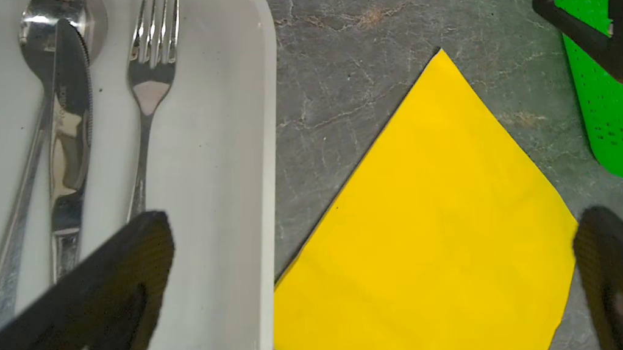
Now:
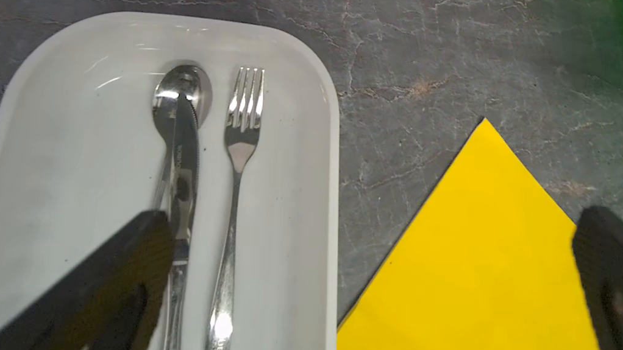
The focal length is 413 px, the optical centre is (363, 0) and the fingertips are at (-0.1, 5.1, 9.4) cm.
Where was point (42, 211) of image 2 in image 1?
out of view
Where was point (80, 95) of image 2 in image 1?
out of view
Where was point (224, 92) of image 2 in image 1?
[124, 18]
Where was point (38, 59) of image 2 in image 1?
out of view
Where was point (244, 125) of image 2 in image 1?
[154, 59]
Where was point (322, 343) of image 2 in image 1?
[256, 304]
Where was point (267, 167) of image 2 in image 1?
[186, 109]
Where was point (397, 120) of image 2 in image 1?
[345, 52]
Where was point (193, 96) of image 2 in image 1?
[78, 22]
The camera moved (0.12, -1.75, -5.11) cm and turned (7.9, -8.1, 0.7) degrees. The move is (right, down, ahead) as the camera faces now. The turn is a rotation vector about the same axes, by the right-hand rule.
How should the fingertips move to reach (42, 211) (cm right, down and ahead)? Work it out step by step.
Match in image 1: out of view, so can't triangulate
Depth by eye ≈ 22.6 cm
Right of the camera ≈ -17.7 cm
Down from the camera ≈ 10.9 cm
Offset = (right, down, depth) − fingertips = (-17.7, 10.9, 22.6) − (-0.1, 5.1, 9.4) = (-17.6, 5.8, 13.2) cm
Between the fingers? no
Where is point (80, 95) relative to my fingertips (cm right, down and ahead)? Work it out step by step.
Match in image 1: out of view, so can't triangulate
Depth by eye ≈ 24.8 cm
Right of the camera ≈ -17.1 cm
Down from the camera ≈ 5.4 cm
Offset = (right, down, depth) − fingertips = (-17.1, 5.4, 24.8) − (-0.1, 5.1, 9.4) = (-17.0, 0.3, 15.4) cm
Between the fingers? no
